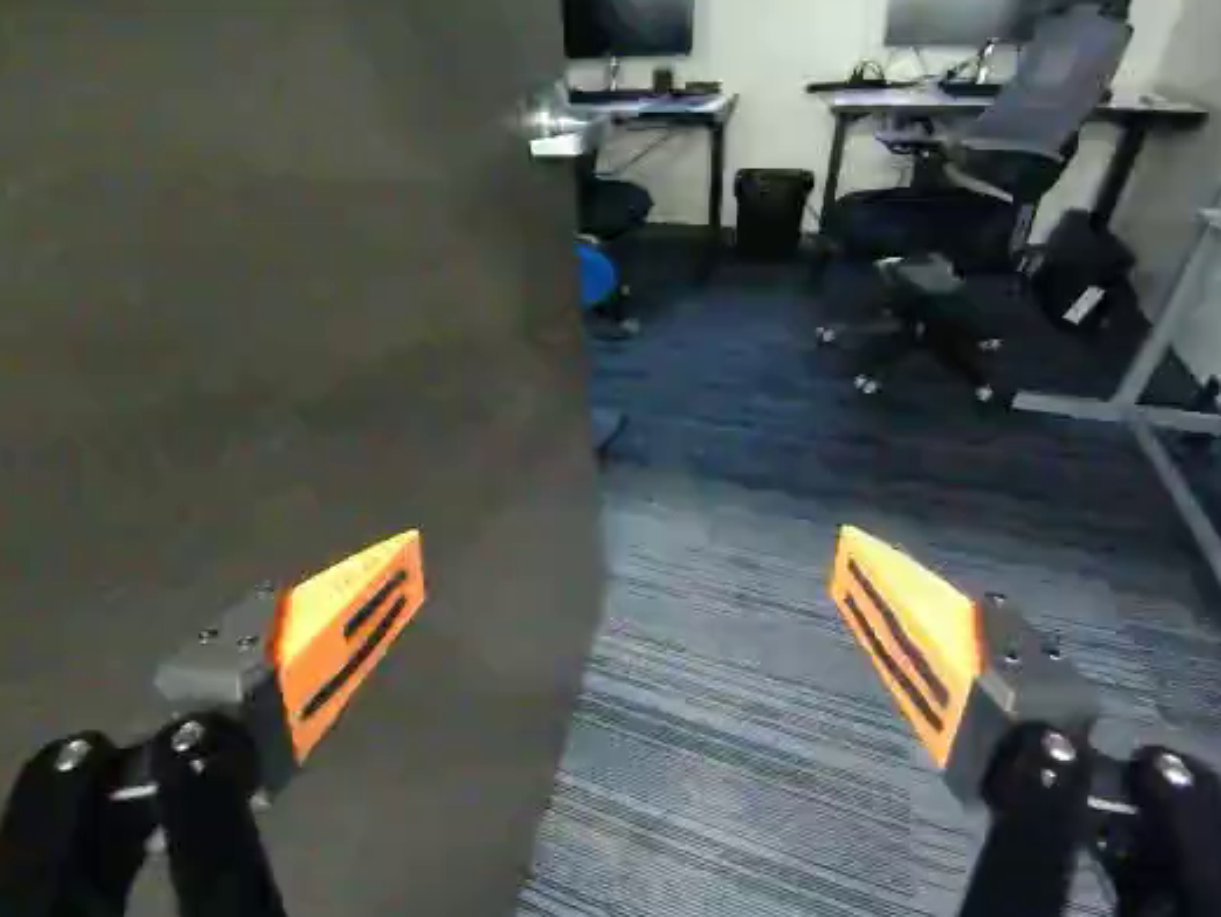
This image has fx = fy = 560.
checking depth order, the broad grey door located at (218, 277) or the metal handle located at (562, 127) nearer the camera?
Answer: The broad grey door is closest.
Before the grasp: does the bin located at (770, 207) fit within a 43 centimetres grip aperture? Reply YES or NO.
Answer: YES.
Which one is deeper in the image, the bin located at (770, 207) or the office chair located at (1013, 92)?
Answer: The bin is further away.
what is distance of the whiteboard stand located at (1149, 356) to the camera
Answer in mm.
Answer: Roughly 1494 millimetres.
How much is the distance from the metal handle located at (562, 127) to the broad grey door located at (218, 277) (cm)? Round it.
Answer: Somewhere around 48 centimetres.
